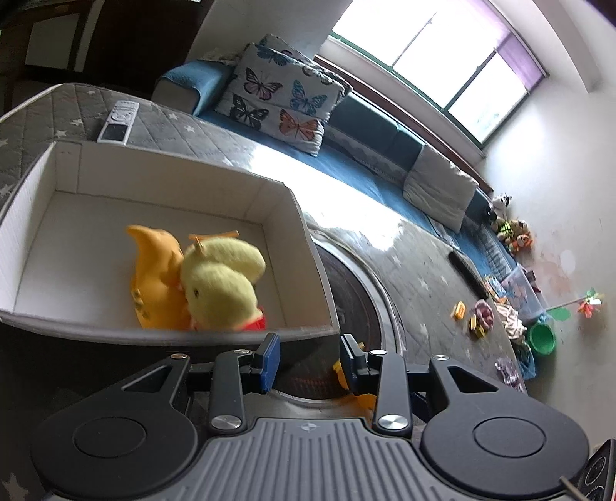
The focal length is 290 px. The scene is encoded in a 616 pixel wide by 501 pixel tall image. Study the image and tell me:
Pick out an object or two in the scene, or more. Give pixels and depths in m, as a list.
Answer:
- quilted table (192, 130): 0.413 m
- yellow plush chick (218, 284): 0.175 m

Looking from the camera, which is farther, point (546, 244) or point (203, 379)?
point (546, 244)

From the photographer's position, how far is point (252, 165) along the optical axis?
43.8 centimetres

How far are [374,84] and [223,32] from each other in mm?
1292

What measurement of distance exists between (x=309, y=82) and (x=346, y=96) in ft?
1.107

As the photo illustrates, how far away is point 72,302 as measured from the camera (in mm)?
169

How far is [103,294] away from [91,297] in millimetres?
11

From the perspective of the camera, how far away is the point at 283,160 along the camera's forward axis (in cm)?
50.1

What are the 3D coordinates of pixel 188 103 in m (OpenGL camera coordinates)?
(-0.473, 0.652, -0.902)

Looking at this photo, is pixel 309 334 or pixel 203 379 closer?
pixel 203 379

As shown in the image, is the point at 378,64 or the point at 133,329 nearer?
the point at 133,329

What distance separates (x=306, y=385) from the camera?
0.835ft

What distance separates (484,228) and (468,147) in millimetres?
938

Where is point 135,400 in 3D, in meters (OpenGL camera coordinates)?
(-0.046, -0.034, -0.060)

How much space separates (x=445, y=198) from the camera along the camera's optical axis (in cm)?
183.0

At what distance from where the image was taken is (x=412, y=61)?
1.908 m

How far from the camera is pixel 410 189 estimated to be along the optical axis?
1.806m

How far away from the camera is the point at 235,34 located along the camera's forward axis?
123.5 centimetres
